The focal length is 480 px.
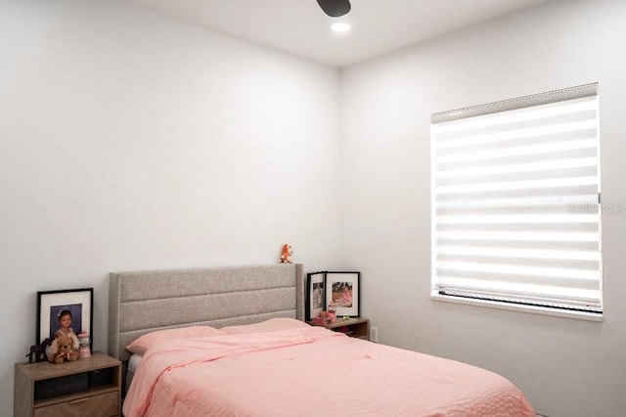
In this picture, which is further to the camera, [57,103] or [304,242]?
[304,242]

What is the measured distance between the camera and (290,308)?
403cm

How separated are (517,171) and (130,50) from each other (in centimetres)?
287

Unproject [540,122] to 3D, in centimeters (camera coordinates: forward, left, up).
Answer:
(330, -158, 59)

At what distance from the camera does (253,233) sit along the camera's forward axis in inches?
156

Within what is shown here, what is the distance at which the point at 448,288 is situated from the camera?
12.5 feet

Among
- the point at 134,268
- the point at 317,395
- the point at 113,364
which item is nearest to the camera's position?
the point at 317,395

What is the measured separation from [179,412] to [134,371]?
82cm

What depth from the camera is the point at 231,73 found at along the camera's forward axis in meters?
3.87

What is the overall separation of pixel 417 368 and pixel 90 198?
2.29m

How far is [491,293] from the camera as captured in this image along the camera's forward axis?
11.6 feet

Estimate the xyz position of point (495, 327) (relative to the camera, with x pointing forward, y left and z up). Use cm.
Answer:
(347, -133, -87)

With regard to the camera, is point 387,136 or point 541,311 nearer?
point 541,311

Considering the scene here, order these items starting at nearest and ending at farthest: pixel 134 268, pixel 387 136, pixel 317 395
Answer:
1. pixel 317 395
2. pixel 134 268
3. pixel 387 136

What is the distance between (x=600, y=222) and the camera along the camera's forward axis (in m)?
3.01

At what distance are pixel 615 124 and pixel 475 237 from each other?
1.19 metres

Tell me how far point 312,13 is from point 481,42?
1.30m

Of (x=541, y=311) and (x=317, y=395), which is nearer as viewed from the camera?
(x=317, y=395)

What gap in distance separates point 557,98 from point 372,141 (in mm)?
1627

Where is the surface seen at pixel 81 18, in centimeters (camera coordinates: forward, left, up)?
(309, 150, 124)

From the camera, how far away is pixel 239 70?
3.93 metres

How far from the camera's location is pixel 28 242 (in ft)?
9.35

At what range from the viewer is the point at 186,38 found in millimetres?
3613
